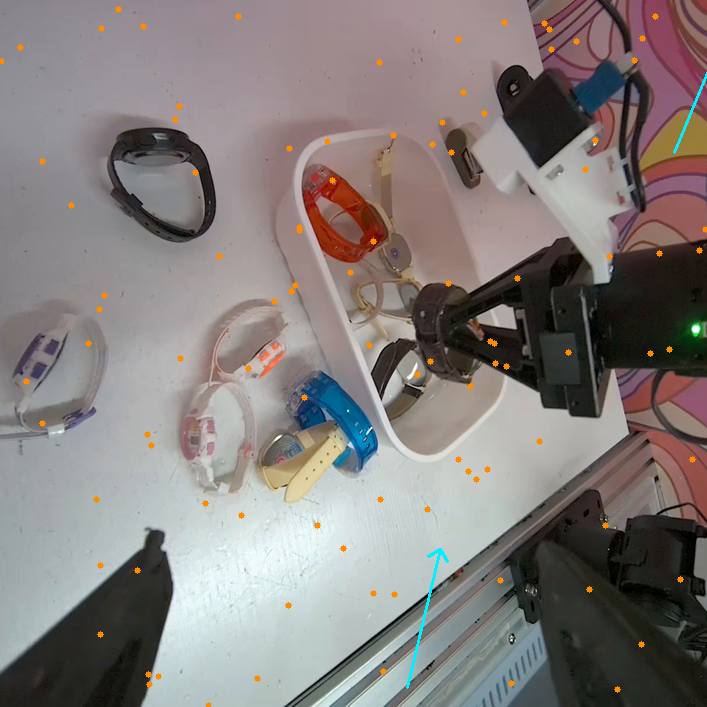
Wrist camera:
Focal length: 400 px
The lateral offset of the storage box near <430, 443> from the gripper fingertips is 7.1 cm to the right.
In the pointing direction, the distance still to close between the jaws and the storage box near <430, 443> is 20.4 cm.
